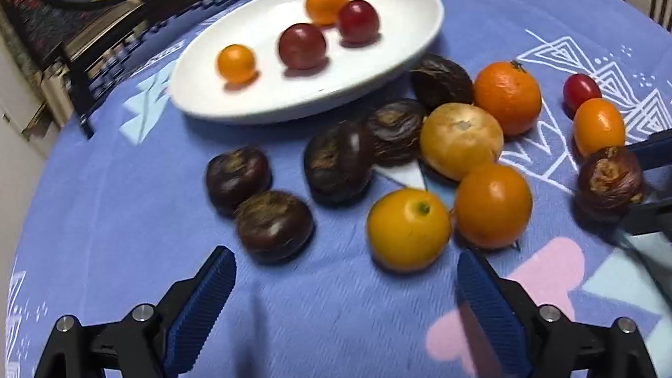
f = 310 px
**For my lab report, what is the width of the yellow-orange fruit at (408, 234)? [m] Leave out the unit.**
0.035

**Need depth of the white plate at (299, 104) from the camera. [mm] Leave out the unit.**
171

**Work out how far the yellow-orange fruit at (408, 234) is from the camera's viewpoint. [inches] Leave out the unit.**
4.4

